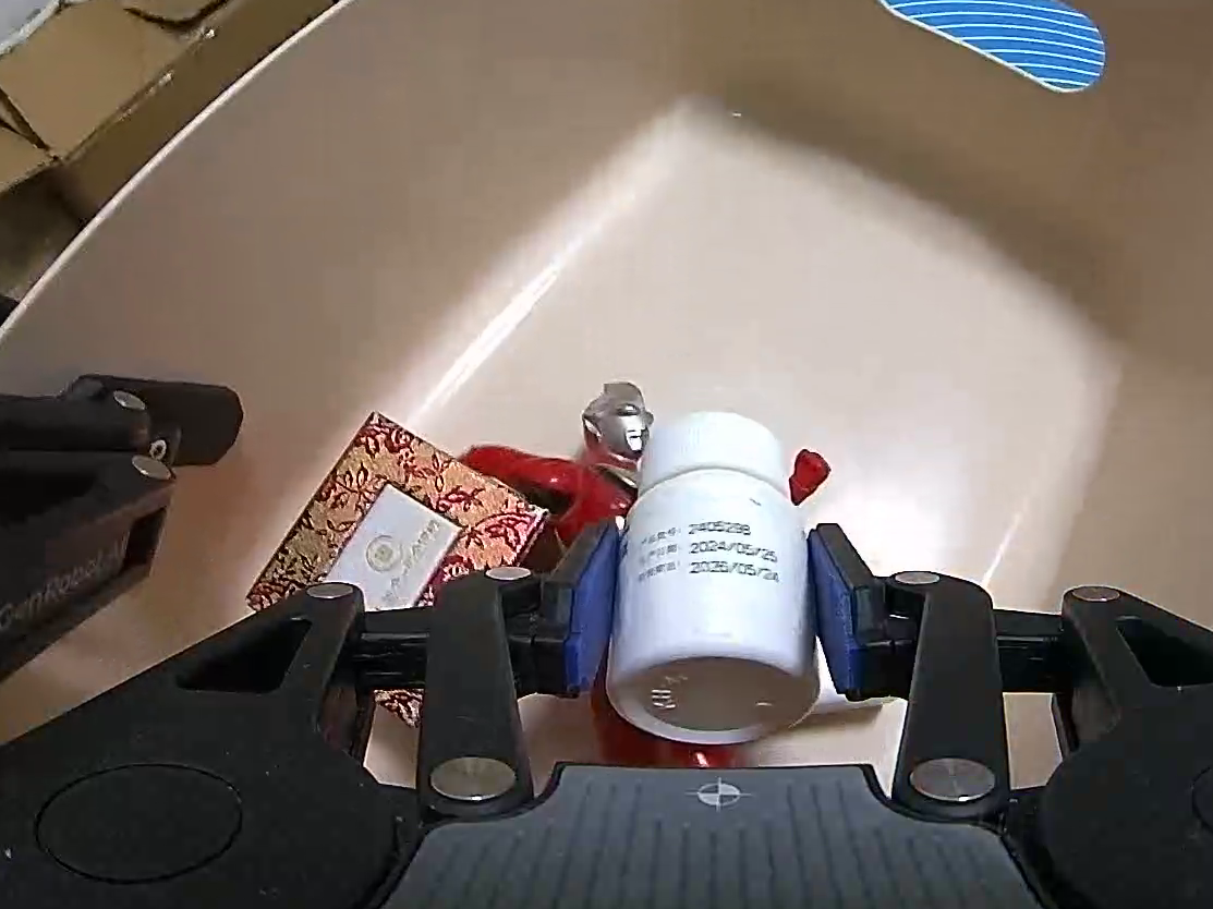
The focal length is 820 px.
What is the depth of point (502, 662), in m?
0.077
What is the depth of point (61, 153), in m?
0.572
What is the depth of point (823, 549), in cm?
12.2
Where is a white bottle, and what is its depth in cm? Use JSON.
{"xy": [714, 626], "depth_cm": 11.4}
